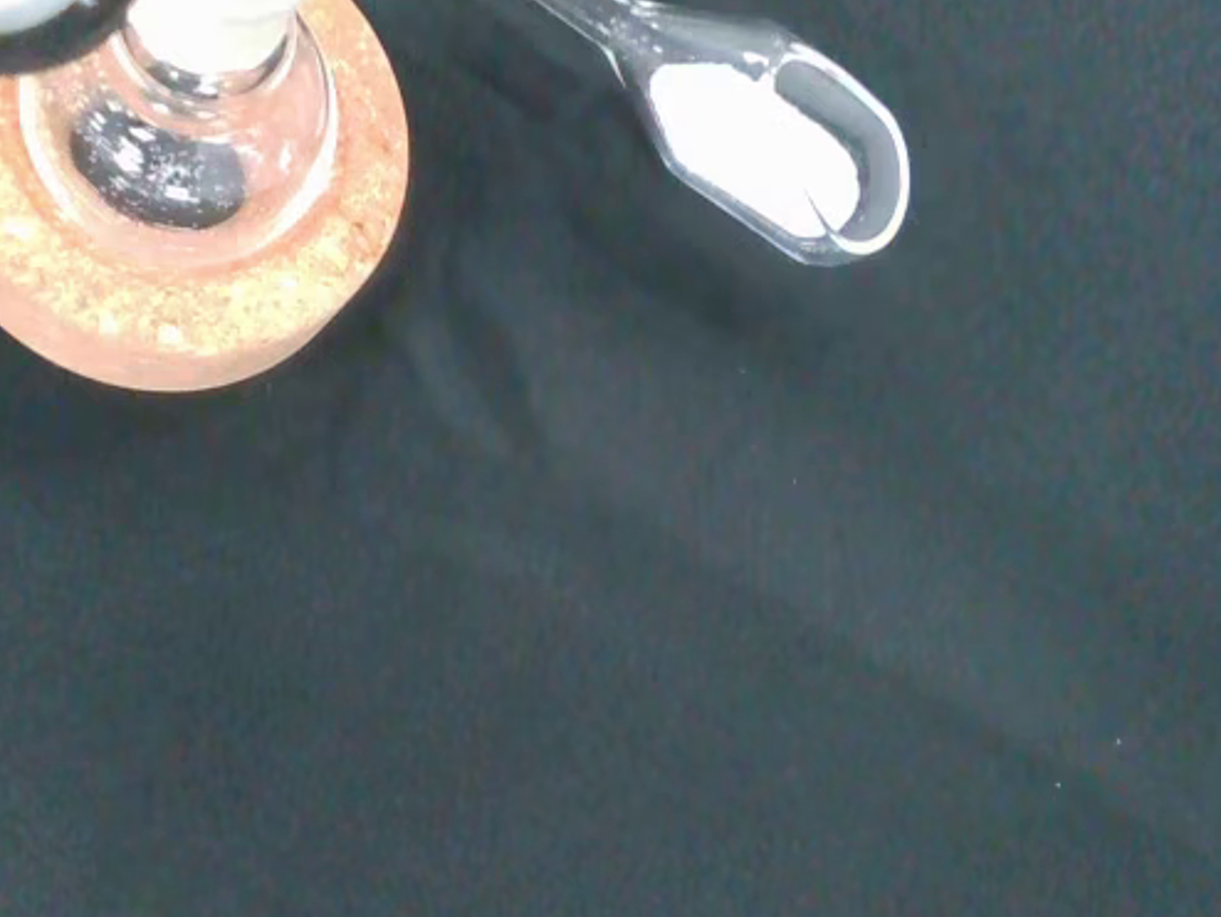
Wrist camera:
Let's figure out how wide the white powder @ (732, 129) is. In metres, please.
0.022m

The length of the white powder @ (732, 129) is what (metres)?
0.051m

